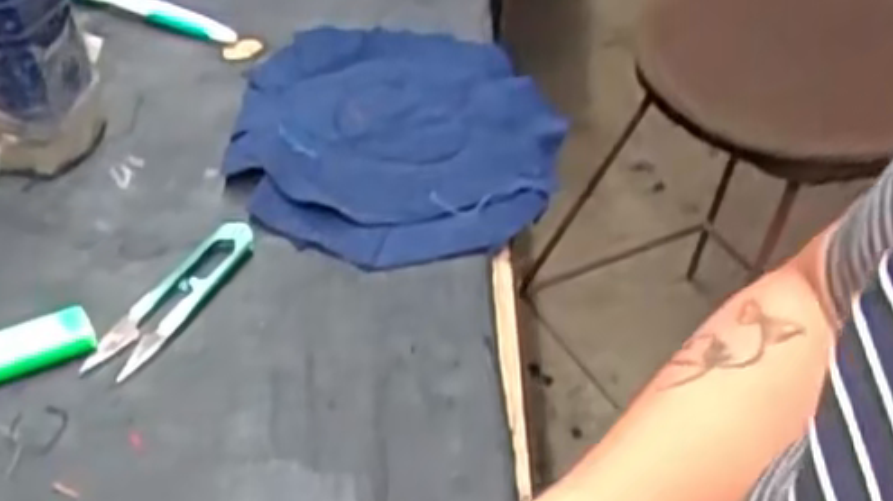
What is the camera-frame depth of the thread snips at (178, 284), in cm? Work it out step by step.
Edge pixels: (86, 374), (239, 221)
Actual size parallel to the image plane ~ 9.6 cm
Apparent size = sqrt((239 - 86)**2 + (374 - 221)**2) = 216 px
Focal length ~ 1150 px
Distance = focal length * actual size / apparent size = 1150 * 9.6 / 216 = 51.1 cm
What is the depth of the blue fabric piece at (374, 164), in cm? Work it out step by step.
Edge pixels: (226, 149), (559, 149)
Actual size parallel to the image plane ~ 17.3 cm
Apparent size = 559 - 226 = 333 px
Distance = focal length * actual size / apparent size = 1150 * 17.3 / 333 = 59.7 cm
